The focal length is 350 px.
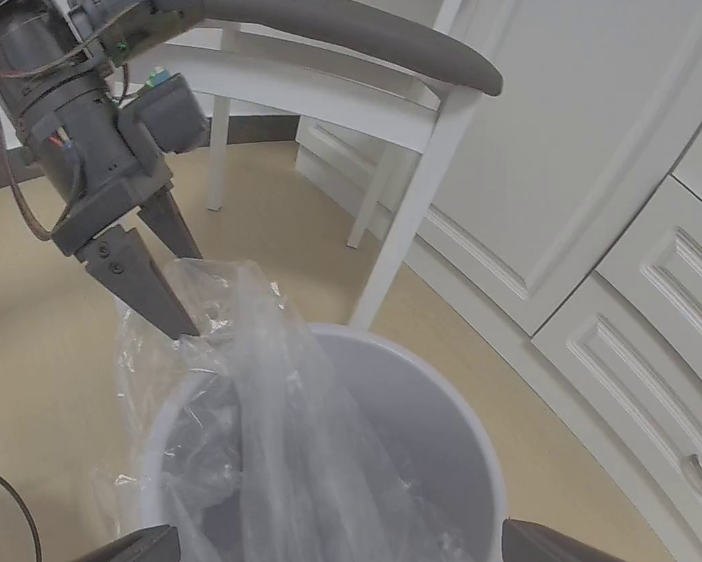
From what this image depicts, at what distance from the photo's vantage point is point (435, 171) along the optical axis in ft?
1.045

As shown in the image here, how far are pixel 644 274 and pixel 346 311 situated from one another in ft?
1.612

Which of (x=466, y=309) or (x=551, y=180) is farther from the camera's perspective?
(x=466, y=309)

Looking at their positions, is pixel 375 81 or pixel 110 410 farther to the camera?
pixel 110 410

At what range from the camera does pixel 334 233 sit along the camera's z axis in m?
0.835

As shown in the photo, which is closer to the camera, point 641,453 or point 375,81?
point 375,81

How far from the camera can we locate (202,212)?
0.751 m

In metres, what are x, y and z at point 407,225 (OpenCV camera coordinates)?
(0.057, -0.056, 0.354)

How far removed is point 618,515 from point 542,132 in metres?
0.679

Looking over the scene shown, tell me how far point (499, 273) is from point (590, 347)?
0.210m

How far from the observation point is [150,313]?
0.554ft

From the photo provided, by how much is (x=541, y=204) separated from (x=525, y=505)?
48.1 centimetres

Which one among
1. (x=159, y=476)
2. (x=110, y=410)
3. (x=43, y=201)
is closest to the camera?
(x=159, y=476)

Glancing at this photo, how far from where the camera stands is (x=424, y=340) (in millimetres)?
647

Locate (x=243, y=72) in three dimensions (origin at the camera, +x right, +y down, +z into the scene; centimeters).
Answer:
(-8.6, -17.7, 27.4)

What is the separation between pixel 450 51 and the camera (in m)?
0.246

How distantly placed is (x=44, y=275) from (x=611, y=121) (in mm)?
941

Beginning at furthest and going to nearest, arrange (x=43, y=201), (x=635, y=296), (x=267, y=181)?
(x=267, y=181) > (x=43, y=201) > (x=635, y=296)

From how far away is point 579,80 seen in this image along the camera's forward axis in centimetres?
45.7

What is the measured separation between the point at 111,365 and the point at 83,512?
20.5cm

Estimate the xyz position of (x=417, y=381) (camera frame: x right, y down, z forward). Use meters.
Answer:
(0.053, 0.076, 0.264)

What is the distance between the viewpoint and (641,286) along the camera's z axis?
444 millimetres

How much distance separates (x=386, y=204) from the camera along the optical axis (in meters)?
0.808
